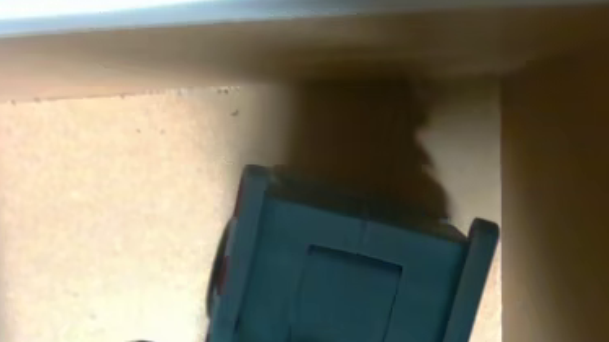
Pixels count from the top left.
### What's the distance to point 471,303 from the camera position (m)? Tell me briefly.
Point 471,303 sits about 0.092 m away.

### How much extra depth does point 175,116 have over point 525,333 (m)? Tell me briefly.
Point 175,116 is 0.023 m farther back.

### Need depth of point 420,134 from the camera. (in m) Tell me briefly.
Depth: 0.156 m.

### I'd like the distance from the camera to point 113,266. (in m) Tell me briefly.
It's about 0.166 m away.

### quick check: point 78,129 or point 38,15 closer to cam? Tell me briefly.
The nearer one is point 38,15.

